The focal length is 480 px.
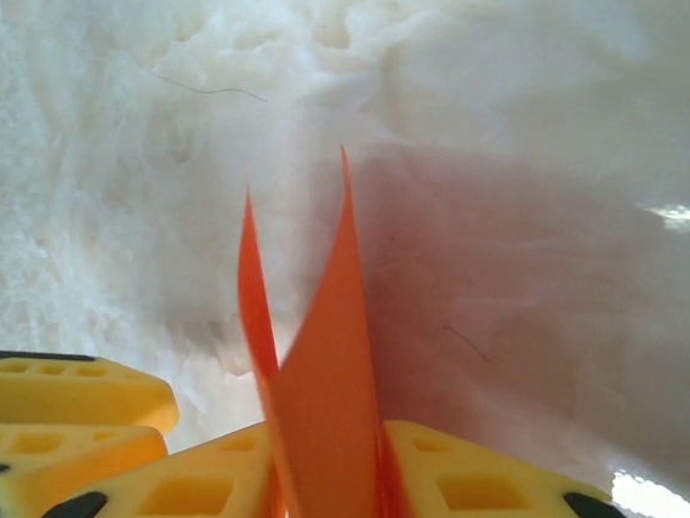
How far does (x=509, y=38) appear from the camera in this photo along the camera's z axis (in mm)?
100

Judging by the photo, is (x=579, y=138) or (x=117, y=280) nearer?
(x=579, y=138)

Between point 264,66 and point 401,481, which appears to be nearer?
point 401,481

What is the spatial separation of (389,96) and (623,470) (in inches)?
3.86

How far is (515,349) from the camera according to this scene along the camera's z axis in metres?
0.108

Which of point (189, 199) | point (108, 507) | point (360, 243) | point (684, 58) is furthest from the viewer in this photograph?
point (189, 199)

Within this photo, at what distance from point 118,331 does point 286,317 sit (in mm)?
137

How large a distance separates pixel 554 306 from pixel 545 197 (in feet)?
0.076

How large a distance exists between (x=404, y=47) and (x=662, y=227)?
0.227ft

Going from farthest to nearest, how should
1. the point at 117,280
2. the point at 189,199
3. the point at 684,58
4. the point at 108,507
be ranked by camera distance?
the point at 117,280 > the point at 189,199 > the point at 684,58 > the point at 108,507

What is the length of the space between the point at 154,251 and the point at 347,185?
0.119m

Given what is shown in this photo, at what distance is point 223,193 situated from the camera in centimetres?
17.1

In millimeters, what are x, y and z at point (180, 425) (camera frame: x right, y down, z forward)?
(-76, 77, 217)

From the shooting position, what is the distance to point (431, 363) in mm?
123

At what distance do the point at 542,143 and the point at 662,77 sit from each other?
0.022 metres

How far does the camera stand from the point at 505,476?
0.068 m

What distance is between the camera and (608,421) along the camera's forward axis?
0.320 feet

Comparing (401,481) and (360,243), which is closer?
(401,481)

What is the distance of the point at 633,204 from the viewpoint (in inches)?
3.53

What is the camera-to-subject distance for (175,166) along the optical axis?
0.190 meters

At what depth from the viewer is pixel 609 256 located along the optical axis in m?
0.093

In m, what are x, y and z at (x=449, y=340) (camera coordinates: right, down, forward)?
(0.026, 0.020, 0.119)

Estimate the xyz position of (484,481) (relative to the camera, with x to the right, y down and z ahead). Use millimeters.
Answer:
(20, 33, 70)
